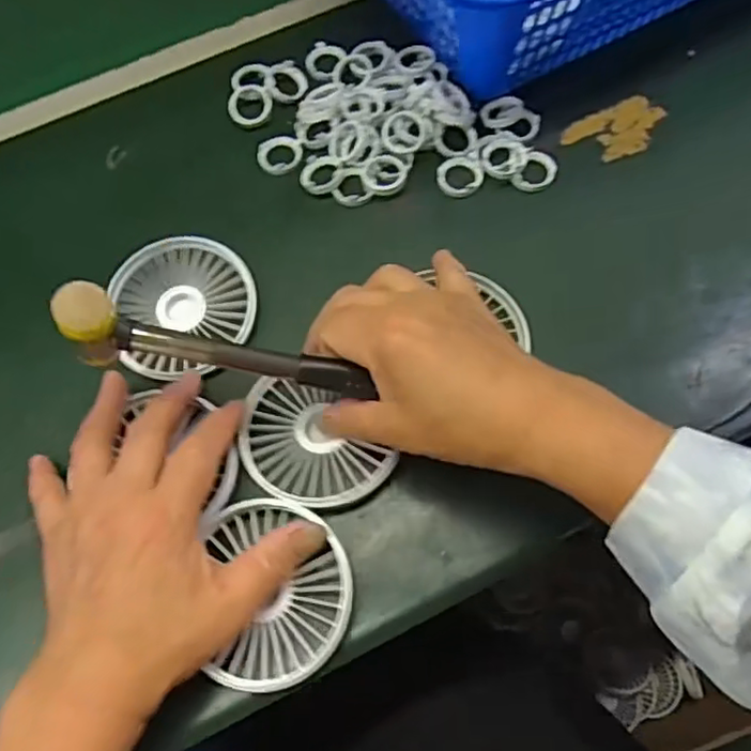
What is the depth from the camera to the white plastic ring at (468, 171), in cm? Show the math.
Edges: (436, 177), (484, 177)
Real size across the line of sight ≈ 3.0 cm
Size in pixels = 484 - 436 = 48 px
Focal length ≈ 680 px
Depth = focal length * real size / size in pixels = 680 * 3.0 / 48 = 42.5 cm
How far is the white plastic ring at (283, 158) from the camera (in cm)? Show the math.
Edges: (256, 154), (303, 154)
Real size across the line of sight ≈ 3.0 cm
Size in pixels = 303 - 256 = 47 px
Depth = focal length * real size / size in pixels = 680 * 3.0 / 47 = 43.4 cm
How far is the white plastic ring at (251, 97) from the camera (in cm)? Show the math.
Edges: (227, 106), (272, 106)
Real size across the line of sight ≈ 3.0 cm
Size in pixels = 272 - 227 = 45 px
Depth = focal length * real size / size in pixels = 680 * 3.0 / 45 = 45.3 cm
